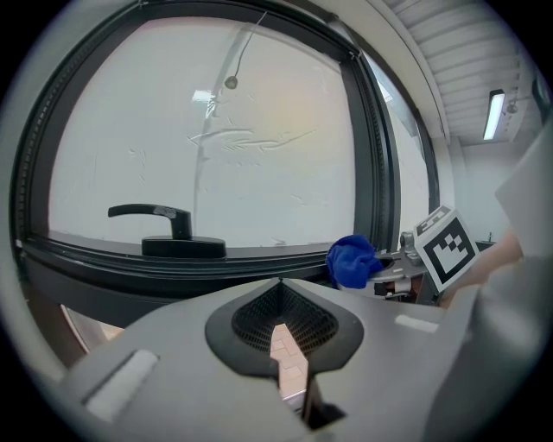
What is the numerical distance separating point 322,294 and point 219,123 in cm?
28.6

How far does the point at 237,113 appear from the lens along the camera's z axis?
0.664 feet

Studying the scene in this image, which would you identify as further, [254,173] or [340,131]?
[340,131]

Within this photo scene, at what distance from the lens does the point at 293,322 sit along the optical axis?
8.4cm

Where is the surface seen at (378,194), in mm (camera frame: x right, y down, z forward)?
(259, -62, 288)

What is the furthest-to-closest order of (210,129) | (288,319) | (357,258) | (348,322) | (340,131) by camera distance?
(340,131) > (210,129) > (357,258) > (288,319) > (348,322)

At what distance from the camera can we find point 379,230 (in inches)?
11.29

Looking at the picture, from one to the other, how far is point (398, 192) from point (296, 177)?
0.31 meters

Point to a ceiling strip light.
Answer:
(494,115)

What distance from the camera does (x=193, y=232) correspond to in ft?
0.62

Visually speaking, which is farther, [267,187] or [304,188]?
[304,188]

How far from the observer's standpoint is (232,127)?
202mm

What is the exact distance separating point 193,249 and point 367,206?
1.279 ft

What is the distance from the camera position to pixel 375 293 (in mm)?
129

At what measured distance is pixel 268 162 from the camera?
23.5cm

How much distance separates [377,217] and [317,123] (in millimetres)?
286

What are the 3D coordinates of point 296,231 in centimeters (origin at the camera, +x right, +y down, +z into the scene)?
(3.7, 2.8, 27.0)

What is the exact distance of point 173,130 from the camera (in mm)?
160
